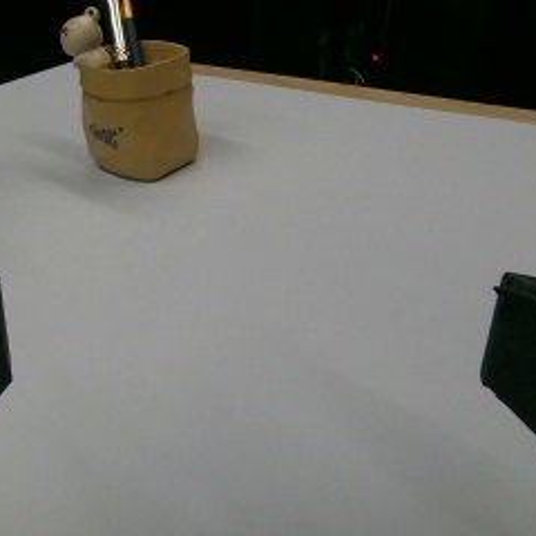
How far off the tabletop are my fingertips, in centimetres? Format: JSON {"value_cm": 7.6}
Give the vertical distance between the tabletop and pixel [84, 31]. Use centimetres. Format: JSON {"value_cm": 9.3}
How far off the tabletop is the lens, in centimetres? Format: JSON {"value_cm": 14.8}
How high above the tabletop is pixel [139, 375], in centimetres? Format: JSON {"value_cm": 0.0}
